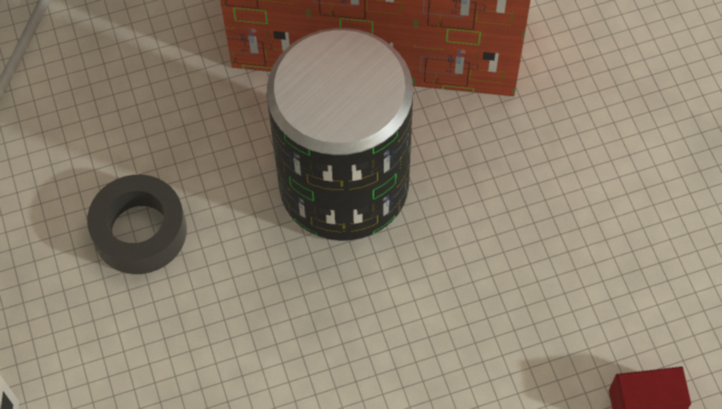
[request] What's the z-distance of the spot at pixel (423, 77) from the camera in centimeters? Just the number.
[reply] 82.5
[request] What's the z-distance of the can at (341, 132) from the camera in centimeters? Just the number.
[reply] 69.7
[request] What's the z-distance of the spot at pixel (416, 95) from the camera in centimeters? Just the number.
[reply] 83.4
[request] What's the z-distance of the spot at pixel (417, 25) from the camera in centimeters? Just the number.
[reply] 77.8
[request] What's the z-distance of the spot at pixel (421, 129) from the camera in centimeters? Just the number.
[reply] 82.4
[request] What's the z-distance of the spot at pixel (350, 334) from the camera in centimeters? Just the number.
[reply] 76.8
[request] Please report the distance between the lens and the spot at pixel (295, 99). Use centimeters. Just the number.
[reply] 70.6
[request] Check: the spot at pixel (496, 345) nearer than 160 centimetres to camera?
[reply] Yes.
